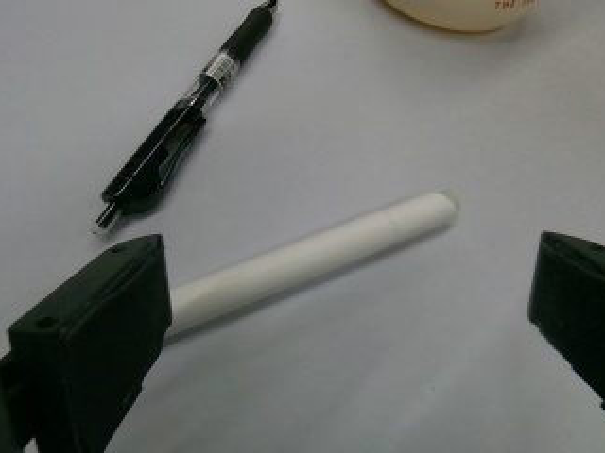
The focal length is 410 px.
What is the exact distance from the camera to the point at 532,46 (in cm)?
22.3

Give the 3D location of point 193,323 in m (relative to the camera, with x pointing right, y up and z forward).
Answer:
(-0.032, -0.029, 0.121)

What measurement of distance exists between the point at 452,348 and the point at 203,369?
0.077 meters

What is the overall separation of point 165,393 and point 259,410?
0.027 meters

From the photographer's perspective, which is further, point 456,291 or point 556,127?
point 556,127

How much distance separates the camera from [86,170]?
15.1 centimetres

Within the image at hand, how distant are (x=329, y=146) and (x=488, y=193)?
6.7cm

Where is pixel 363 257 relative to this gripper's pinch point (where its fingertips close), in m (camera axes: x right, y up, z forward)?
(0.011, -0.003, 0.030)

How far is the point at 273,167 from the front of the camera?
0.527ft

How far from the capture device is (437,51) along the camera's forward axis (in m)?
0.211

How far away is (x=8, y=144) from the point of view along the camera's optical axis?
154 millimetres

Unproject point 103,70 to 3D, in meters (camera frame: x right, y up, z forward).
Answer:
(-0.087, 0.068, 0.179)

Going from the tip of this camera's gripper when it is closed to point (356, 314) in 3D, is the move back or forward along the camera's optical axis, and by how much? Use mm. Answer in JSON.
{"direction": "forward", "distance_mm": 19}

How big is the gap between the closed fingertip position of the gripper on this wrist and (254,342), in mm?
39

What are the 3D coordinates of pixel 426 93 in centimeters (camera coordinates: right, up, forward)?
(5.9, 6.3, 19.3)

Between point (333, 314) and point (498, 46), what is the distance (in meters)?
0.181

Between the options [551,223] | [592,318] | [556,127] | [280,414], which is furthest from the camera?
[556,127]

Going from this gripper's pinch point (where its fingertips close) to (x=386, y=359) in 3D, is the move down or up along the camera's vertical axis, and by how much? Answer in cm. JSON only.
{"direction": "down", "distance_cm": 3.3}

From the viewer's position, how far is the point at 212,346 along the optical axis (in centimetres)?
12.3

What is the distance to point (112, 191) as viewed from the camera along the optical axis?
13.5 cm

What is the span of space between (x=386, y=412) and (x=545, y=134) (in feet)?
0.480

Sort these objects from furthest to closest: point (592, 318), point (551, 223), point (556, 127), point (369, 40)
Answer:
point (369, 40), point (556, 127), point (551, 223), point (592, 318)

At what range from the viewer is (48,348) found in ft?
0.185

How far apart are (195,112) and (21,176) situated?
0.217 ft

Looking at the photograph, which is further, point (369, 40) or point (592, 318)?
point (369, 40)

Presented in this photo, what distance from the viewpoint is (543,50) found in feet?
0.729

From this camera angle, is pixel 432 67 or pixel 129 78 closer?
pixel 129 78
